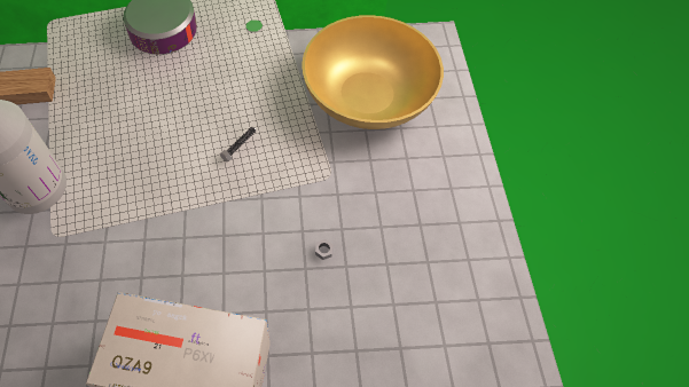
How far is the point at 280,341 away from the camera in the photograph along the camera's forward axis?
502 millimetres

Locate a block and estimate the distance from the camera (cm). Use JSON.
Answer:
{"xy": [23, 86], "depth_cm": 58.8}

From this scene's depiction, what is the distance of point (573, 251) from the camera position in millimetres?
1429

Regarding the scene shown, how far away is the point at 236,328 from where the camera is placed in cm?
42.7

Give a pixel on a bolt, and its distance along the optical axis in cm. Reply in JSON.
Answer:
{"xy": [235, 145], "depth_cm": 58.4}

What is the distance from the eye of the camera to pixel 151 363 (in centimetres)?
40.9

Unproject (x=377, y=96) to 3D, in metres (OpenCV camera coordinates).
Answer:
(0.037, -0.110, 0.637)

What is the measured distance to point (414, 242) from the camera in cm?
56.0

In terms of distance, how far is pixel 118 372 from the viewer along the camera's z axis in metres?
0.403

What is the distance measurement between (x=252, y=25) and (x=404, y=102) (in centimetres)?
21.4

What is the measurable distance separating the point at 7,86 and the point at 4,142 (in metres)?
0.184

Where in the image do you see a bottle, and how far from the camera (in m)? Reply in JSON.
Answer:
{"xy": [4, 149], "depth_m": 0.447}

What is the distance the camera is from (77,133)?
586mm

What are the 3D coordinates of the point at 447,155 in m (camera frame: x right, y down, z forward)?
(0.109, -0.042, 0.611)

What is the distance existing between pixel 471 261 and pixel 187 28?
0.409 meters

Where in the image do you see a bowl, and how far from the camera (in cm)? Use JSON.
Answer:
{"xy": [372, 71], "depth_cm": 65.4}

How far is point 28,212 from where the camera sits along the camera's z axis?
0.533 meters
